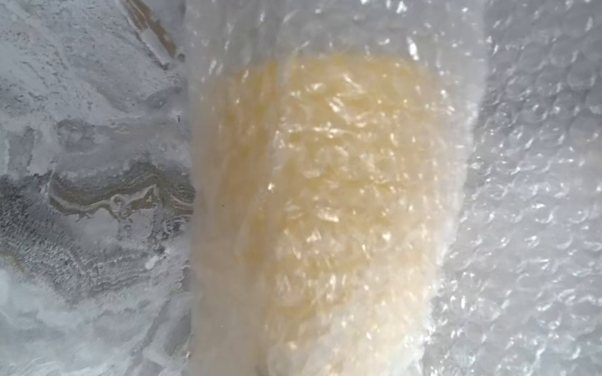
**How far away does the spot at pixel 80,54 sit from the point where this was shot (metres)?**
about 0.190 metres

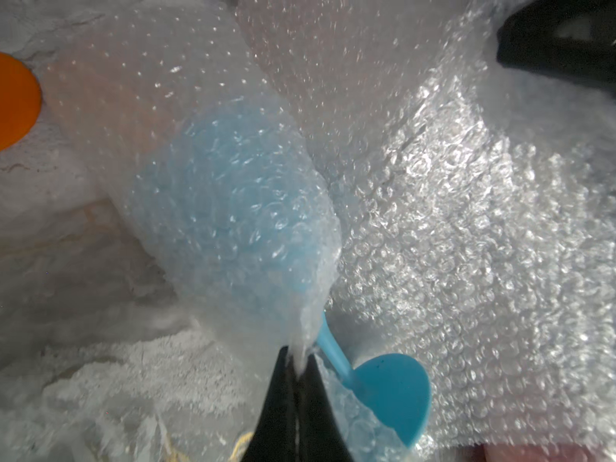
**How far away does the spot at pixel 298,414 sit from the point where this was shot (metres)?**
about 0.067 metres

